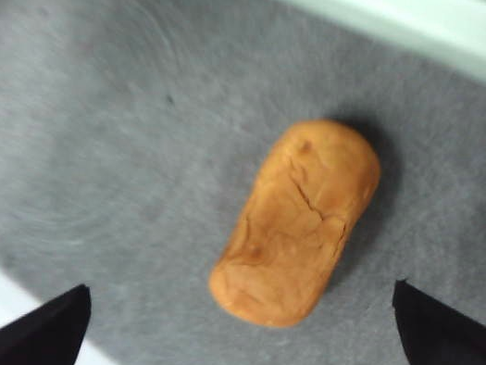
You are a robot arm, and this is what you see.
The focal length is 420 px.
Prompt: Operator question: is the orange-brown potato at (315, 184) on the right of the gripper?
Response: Yes

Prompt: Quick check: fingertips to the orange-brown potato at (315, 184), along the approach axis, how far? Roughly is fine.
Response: Looking down the gripper's axis, the fingertips are behind the orange-brown potato at (315, 184) by 5 centimetres.

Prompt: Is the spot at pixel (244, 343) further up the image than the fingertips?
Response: No.

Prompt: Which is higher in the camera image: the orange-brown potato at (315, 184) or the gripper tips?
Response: In the camera image, the orange-brown potato at (315, 184) appears higher than the gripper tips.

